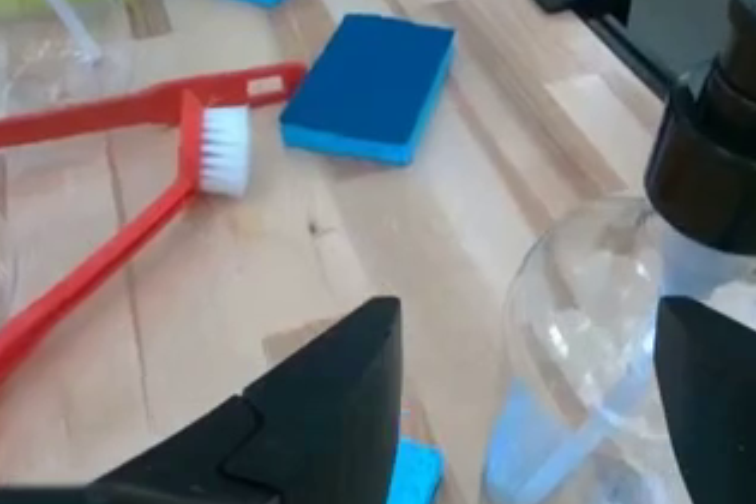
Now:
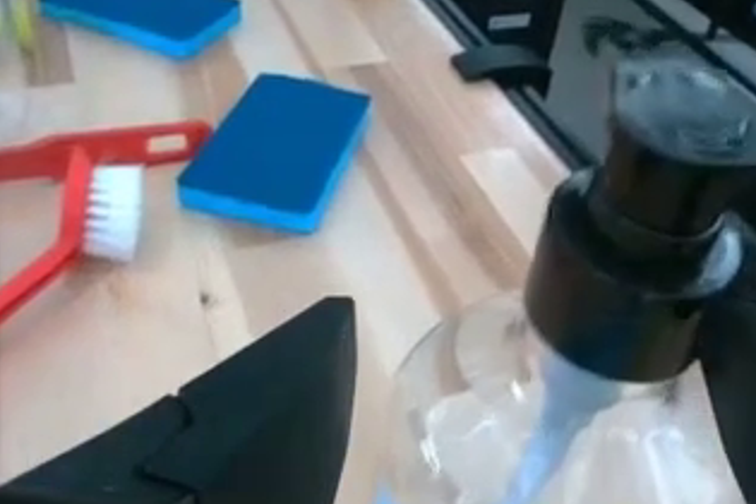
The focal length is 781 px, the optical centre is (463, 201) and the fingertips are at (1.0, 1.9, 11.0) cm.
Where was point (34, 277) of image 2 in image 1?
[158, 213]
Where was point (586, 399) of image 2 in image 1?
[705, 276]
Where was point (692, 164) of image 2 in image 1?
out of view
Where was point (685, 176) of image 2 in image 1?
out of view
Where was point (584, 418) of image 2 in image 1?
[703, 294]
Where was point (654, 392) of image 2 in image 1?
out of view
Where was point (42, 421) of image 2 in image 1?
[180, 341]
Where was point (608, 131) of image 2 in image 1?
[728, 15]
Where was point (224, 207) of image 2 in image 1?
[325, 143]
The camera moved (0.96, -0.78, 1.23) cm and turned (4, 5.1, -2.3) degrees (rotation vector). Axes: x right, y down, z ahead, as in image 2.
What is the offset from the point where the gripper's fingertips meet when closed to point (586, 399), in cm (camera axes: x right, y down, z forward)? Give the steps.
Same point in image 1: (705, 276)
Lens distortion: small
Corrected for the turn = (705, 276) rotated by (-4, -5.1, 2.3) degrees = (628, 337)
Shift in y = 337 - 399 = -62 px
Pixels from centre = 337 - 201 = 136 px
Depth = (focal length * move down - pixels from centre * move ahead) / shift = (781 * (-0.78) - 136 * 1.23) / (-62) = (-609.18 - 167.28) / (-62) = -776.46 / (-62) = 12.5 cm
Right of the camera = (x - centre x) * depth / focal length = (586 - 463) * 12.5 / 781 = 2.0 cm
Down from the camera = (y - centre y) * depth / focal length = (399 - 201) * 12.5 / 781 = 3.2 cm
Offset = (right, down, depth) - fingertips = (2.0, 3.2, 12.5) - (1.0, 1.9, 11.0) = (1.0, 1.3, 1.5) cm
Between the fingers? maybe
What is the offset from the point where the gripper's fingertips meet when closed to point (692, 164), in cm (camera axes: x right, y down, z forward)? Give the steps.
Same point in image 1: out of view, so can't triangulate
Depth: about 9.5 cm
Right of the camera = (x - centre x) * depth / focal length = (692 - 463) * 9.5 / 781 = 2.8 cm
Down from the camera = (y - centre y) * depth / focal length = (164 - 201) * 9.5 / 781 = -0.5 cm
Offset = (right, down, depth) - fingertips = (2.8, -0.5, 9.5) - (1.0, 1.9, 11.0) = (1.8, -2.4, -1.5) cm
Between the fingers? no
